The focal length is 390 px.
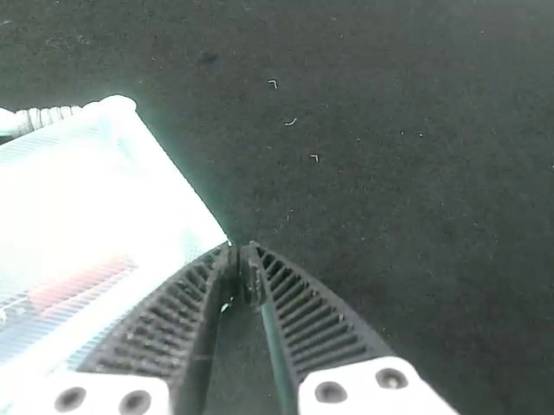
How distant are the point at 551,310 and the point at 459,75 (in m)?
0.162

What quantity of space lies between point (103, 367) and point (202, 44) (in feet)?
0.797

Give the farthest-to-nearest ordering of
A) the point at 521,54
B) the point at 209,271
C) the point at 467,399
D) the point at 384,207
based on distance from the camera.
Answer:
the point at 521,54, the point at 384,207, the point at 467,399, the point at 209,271

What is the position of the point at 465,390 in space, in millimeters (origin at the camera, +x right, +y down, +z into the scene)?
(81, 79, 165)

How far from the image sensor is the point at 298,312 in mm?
98

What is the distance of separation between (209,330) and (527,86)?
277 millimetres

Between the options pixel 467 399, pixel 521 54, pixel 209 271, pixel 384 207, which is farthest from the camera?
pixel 521 54

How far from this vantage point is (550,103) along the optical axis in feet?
0.854

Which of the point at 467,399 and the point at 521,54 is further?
the point at 521,54

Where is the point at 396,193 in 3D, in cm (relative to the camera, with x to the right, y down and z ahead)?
(6.9, -0.5, 21.7)

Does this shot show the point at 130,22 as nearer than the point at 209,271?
No

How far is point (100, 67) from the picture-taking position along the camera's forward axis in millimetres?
260

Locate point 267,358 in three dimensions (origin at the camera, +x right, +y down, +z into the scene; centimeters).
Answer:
(-0.2, 6.7, 16.8)

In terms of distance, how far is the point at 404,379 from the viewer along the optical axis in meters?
0.080

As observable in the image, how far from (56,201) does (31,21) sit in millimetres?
176

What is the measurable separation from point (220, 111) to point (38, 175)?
0.346 feet

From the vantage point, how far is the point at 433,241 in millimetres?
202

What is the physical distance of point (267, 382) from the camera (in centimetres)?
16.3

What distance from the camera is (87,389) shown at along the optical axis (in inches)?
2.95

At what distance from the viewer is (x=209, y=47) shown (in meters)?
0.275

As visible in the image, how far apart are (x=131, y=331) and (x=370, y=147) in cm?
18.0

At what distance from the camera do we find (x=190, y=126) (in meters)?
0.235

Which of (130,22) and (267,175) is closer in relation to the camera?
(267,175)
